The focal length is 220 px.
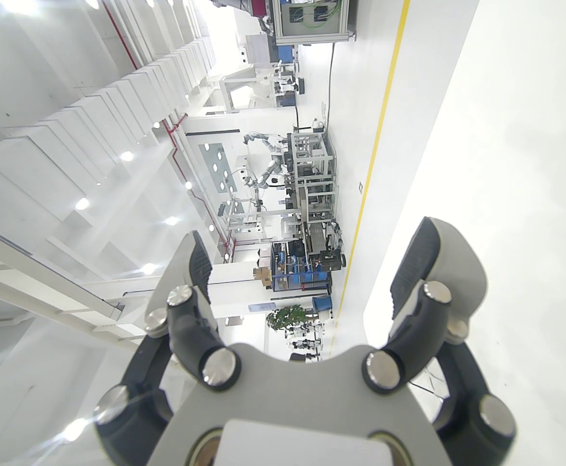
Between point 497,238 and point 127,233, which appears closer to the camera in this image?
point 497,238

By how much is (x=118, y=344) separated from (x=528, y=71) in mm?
7174

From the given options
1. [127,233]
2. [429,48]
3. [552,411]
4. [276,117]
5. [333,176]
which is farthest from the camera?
[276,117]

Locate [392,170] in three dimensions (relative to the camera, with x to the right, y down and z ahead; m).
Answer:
(1.000, -0.571, 1.810)

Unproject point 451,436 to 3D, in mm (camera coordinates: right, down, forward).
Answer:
(47, 56, 59)

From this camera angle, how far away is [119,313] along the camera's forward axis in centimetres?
542.0

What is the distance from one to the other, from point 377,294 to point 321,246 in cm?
400.4

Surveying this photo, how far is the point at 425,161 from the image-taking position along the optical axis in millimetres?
334

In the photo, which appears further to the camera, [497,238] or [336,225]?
[336,225]

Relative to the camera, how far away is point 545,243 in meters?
0.171

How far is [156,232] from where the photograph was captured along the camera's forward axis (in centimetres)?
571.1

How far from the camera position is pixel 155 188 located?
541.4cm

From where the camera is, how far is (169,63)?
4057 millimetres

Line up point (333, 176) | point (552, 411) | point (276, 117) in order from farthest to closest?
point (276, 117), point (333, 176), point (552, 411)

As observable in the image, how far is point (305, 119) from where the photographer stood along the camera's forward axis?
18.787ft

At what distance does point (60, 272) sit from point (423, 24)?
5.896 meters

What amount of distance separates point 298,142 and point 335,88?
1.224 meters

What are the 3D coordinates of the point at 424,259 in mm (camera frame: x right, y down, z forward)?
(58, 11, 82)

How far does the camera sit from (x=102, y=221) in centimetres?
425.5

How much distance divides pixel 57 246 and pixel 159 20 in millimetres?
4484

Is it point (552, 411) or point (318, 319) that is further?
point (318, 319)

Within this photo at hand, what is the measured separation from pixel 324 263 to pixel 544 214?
4297 millimetres

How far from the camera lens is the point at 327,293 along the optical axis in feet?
20.284
